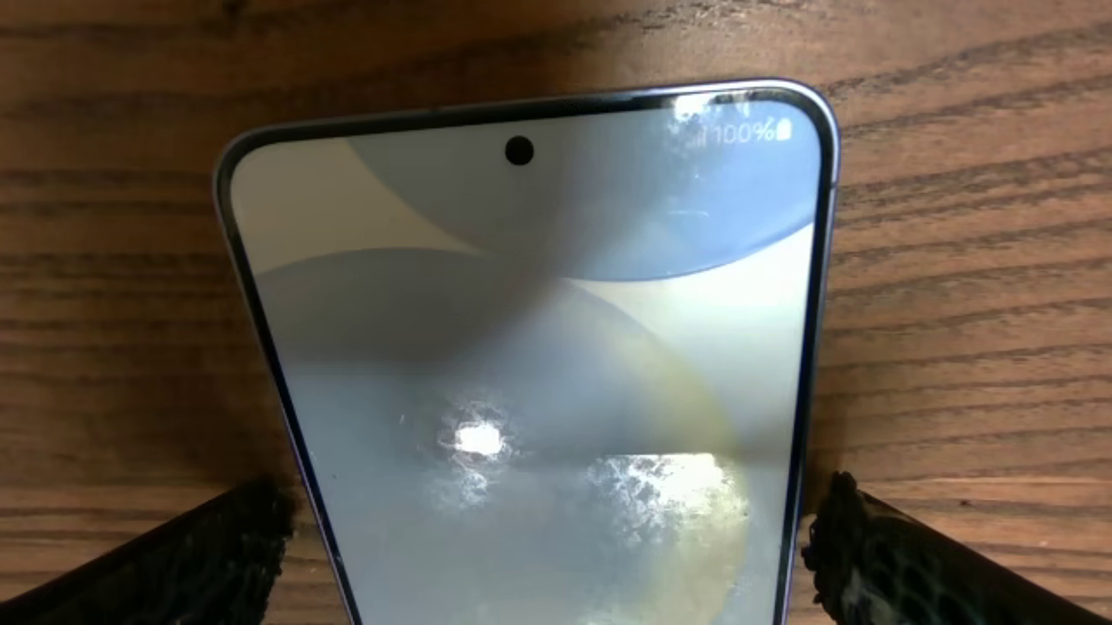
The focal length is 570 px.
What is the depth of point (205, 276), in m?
0.080
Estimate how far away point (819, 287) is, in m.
0.074
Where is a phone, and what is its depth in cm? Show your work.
Location: (541, 348)
Edge pixels: (264, 351), (815, 351)
Size in the image = 815 − 264 = 551 px
Physical size ≈ 7.5 cm
Distance from the camera = focal length × physical size ÷ size in the image = 570 × 7.5 ÷ 551 = 7.8 cm
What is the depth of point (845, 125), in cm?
7.5
